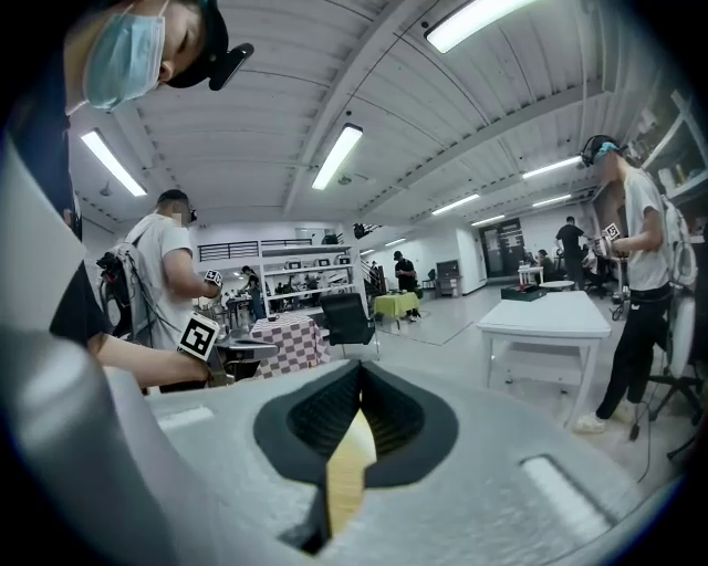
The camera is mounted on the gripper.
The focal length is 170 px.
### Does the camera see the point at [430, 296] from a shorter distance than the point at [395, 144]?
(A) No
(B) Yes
(A)

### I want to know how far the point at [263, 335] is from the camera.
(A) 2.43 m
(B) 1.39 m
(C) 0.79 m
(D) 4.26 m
(B)

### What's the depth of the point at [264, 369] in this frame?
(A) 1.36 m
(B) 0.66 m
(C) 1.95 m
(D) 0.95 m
(A)

